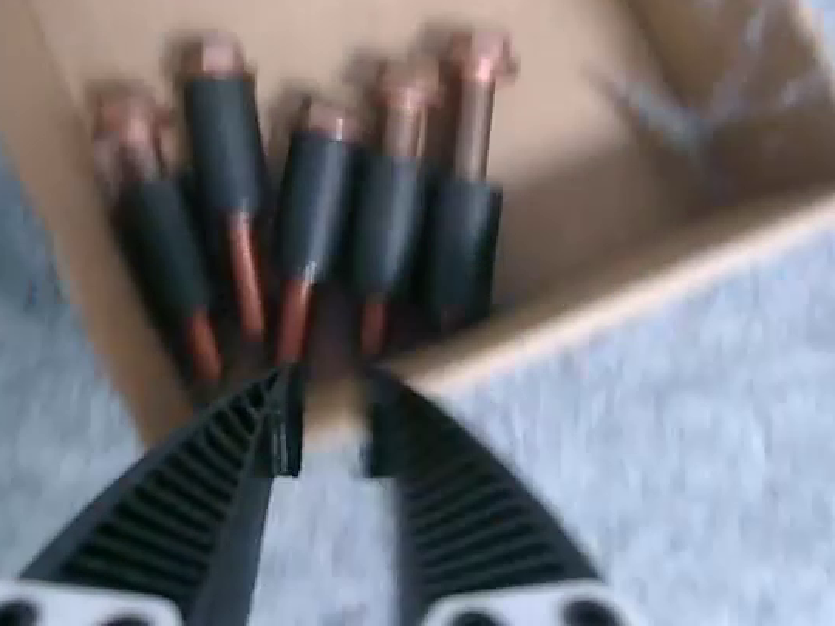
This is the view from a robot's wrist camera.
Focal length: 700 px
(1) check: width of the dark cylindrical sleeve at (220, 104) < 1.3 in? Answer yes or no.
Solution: yes
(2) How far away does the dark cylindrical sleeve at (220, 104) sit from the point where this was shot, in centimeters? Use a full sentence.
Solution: The dark cylindrical sleeve at (220, 104) appears at a camera distance of 17.5 cm.
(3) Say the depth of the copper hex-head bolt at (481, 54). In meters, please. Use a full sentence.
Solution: The copper hex-head bolt at (481, 54) appears at a camera distance of 0.179 m.
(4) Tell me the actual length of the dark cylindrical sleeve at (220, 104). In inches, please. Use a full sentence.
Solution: Lengthwise, the dark cylindrical sleeve at (220, 104) comes in at around 1.3 in.
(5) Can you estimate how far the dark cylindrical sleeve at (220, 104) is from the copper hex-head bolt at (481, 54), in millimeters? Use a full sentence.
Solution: The straight-line distance between the copper hex-head bolt at (481, 54) and the dark cylindrical sleeve at (220, 104) is 68 mm.
